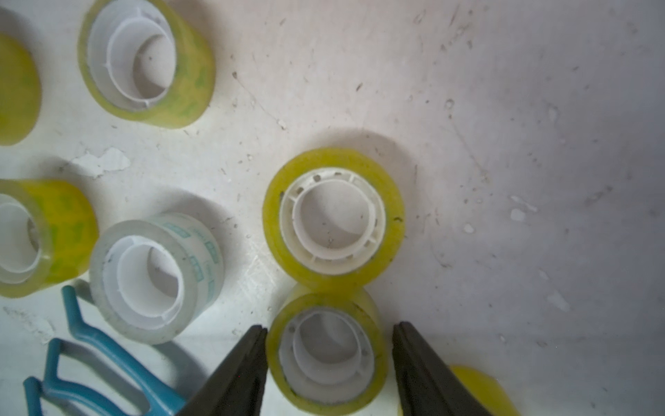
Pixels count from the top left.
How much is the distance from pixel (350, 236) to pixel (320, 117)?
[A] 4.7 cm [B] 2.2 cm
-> A
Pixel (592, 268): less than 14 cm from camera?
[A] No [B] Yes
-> B
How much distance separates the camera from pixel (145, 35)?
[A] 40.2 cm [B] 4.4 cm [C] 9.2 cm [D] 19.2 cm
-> C
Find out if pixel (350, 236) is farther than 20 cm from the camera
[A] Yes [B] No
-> B
